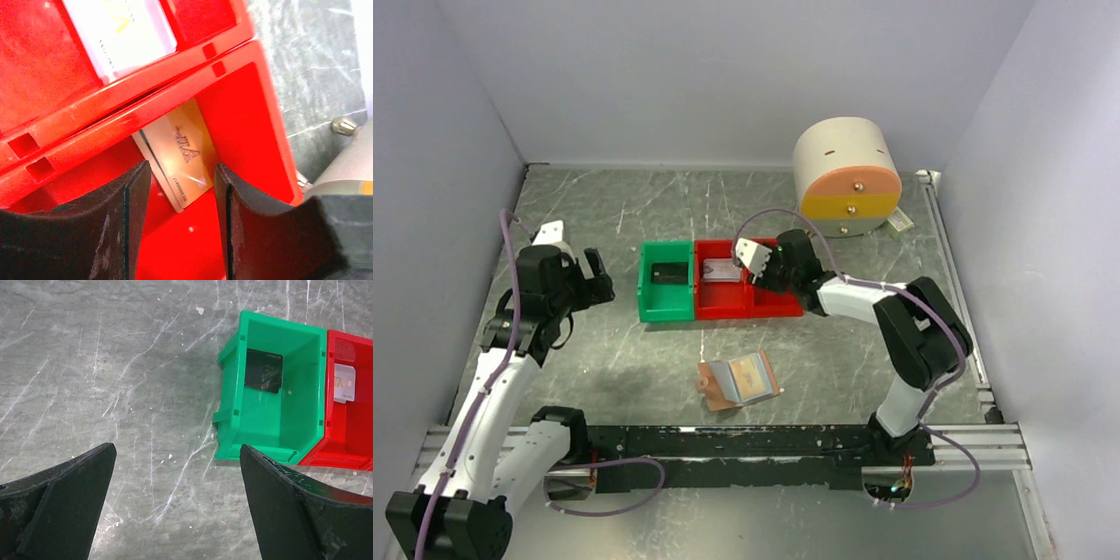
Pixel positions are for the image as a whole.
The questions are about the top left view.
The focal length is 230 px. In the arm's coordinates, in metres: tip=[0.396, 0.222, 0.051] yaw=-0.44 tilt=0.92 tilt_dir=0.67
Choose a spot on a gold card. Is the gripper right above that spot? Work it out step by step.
Gold card: pixel (180, 153)
Spot straight below the gripper: (161, 155)
Gap right in the image: about 0.018 m
Gap up in the image: about 0.001 m
Image right, in the arm's axes = (cos(yaw), sin(yaw)) = (cos(-0.44), sin(-0.44)) = (0.905, -0.426)
Image up, in the arm's axes = (-sin(yaw), cos(yaw)) = (0.426, 0.905)
Move = gap right * image right + gap up * image up = 0.018 * (0.905, -0.426) + 0.001 * (0.426, 0.905) = (0.017, -0.007) m
New position = tip + move = (0.396, 0.222) + (0.017, -0.007) = (0.413, 0.215) m
Distance to move = sqrt(0.017^2 + (-0.007)^2) = 0.018 m
Lined up (within 0.02 m)? 0.018 < 0.02, so yes
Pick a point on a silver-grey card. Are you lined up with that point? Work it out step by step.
Silver-grey card: pixel (119, 29)
Spot straight below the gripper: (161, 155)
Gap right in the image: about -0.035 m
Gap up in the image: about 0.086 m
Image right, in the arm's axes = (cos(yaw), sin(yaw)) = (cos(-0.44), sin(-0.44)) = (0.905, -0.426)
Image up, in the arm's axes = (-sin(yaw), cos(yaw)) = (0.426, 0.905)
Move = gap right * image right + gap up * image up = -0.035 * (0.905, -0.426) + 0.086 * (0.426, 0.905) = (0.005, 0.093) m
New position = tip + move = (0.396, 0.222) + (0.005, 0.093) = (0.401, 0.315) m
Distance to move = sqrt(0.005^2 + 0.093^2) = 0.093 m
Lined up (within 0.02 m)? 0.093 >= 0.02, so no
